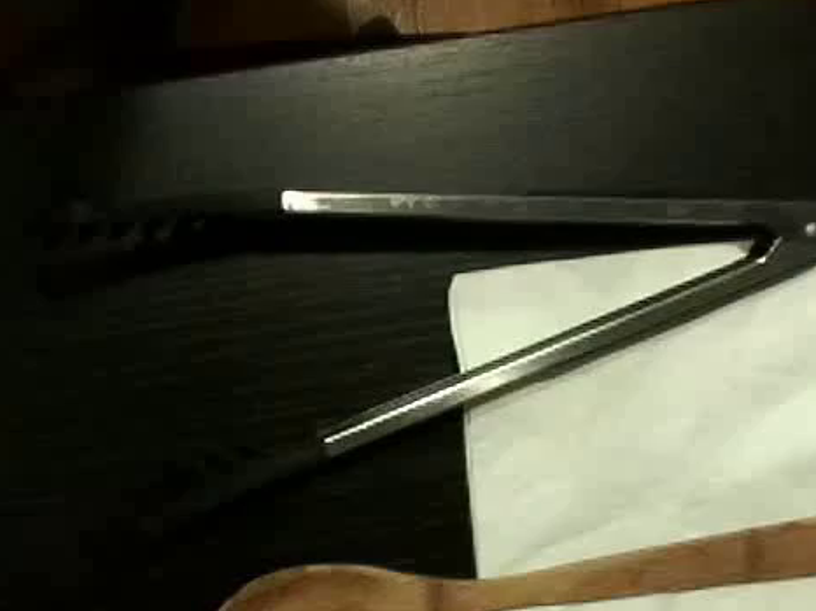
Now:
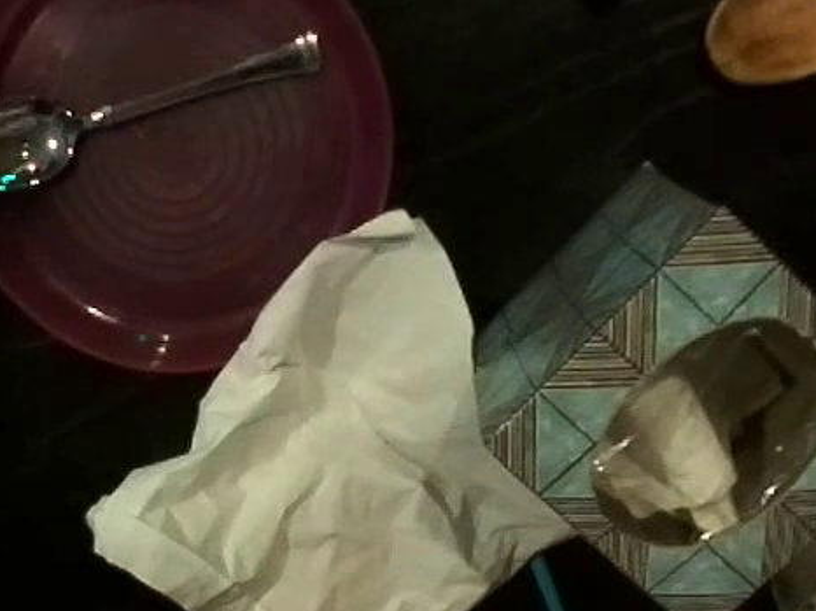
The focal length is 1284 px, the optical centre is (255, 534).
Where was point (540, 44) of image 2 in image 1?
[44, 600]
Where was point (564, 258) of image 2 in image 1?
out of view
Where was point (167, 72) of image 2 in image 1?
out of view
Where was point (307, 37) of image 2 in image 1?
out of view
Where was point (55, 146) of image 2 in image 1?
out of view
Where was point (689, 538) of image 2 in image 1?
out of view
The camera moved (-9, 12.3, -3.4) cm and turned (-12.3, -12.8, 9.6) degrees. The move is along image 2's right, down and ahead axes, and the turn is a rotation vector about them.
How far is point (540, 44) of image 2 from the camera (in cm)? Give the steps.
Same point in image 1: (44, 600)
Lens distortion: small
Corrected for the turn = (44, 600) rotated by (12.3, 12.8, -9.6) degrees = (323, 334)
Disparity in y = 334 − 44 = 290 px
Pixels from centre = 334 − 534 = -200 px
Depth = (focal length × move down − pixels from centre × move ahead) ÷ disparity = (1284 × 12.3 − (-200) × (-3.4)) ÷ 290 = (15793.2 − 680) ÷ 290 = 15113.2 ÷ 290 = 52.1 cm
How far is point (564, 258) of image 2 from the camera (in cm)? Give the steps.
Same point in image 1: out of view, so can't triangulate
Depth by eye ≈ 51.8 cm
